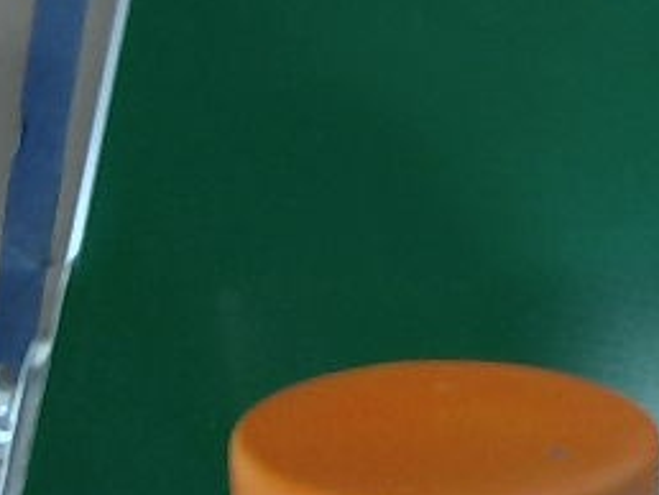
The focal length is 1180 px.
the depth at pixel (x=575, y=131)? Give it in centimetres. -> About 16.9 centimetres.
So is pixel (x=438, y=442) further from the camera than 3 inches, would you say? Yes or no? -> yes
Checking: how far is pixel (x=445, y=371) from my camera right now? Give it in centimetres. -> Its depth is about 14.8 centimetres.
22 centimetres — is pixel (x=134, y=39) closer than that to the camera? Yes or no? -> yes
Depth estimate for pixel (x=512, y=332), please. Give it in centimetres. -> Estimated at 17.2 centimetres.
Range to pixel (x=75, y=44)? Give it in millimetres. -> 235 millimetres.
